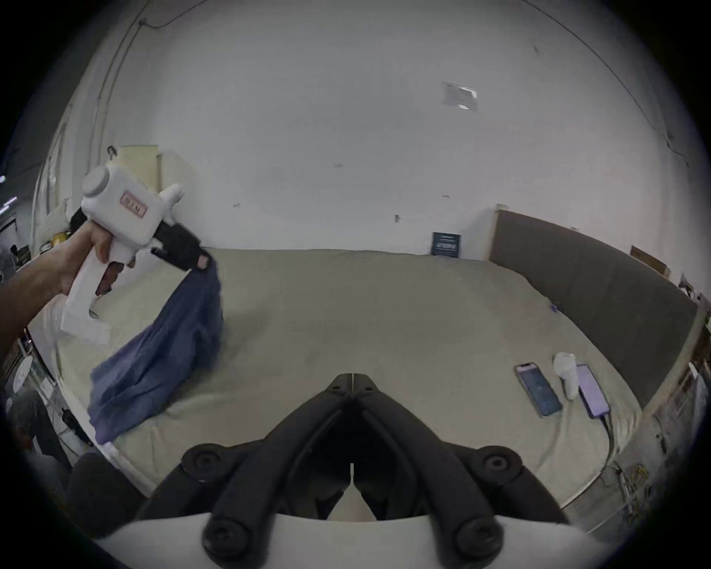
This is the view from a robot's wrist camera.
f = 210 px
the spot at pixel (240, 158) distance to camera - 99.5 centimeters
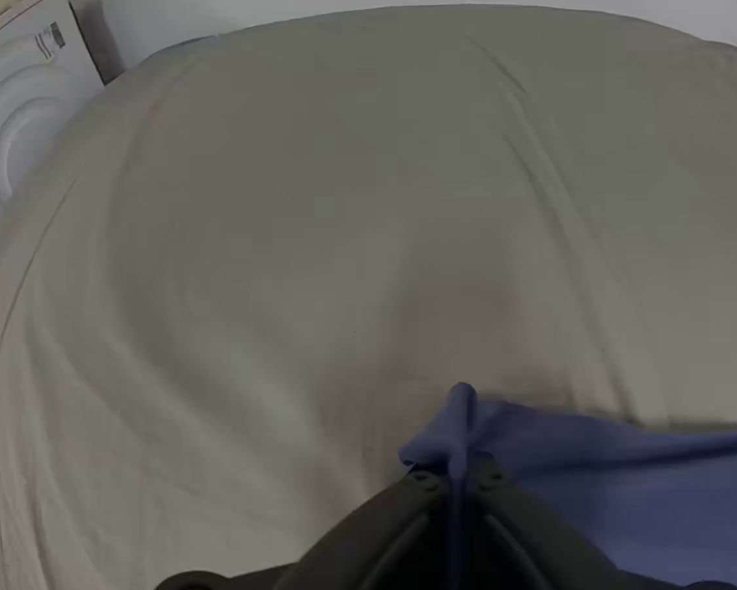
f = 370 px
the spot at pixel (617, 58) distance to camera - 29.3 centimeters
